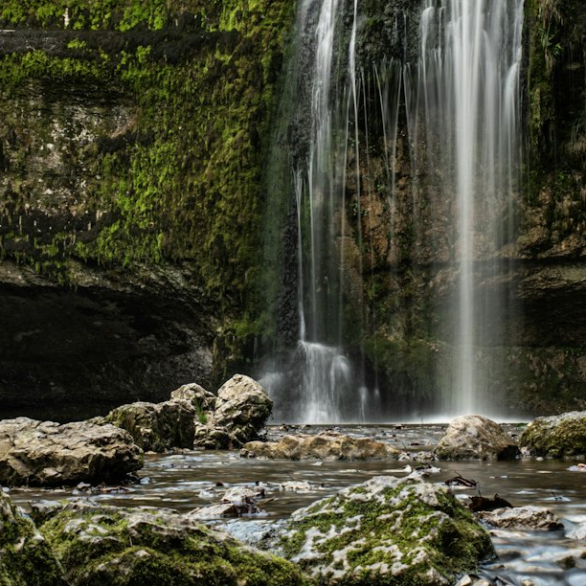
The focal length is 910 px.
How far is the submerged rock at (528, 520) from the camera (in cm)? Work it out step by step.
Opposite edges: (482, 515), (561, 520)
True span: about 39.0 cm
Span in the image = sqrt((561 - 482)^2 + (520 - 515)^2) = 79 px
Distance from the camera = focal length * true span / span in the image = 910 * 39.0 / 79 = 449.2 cm
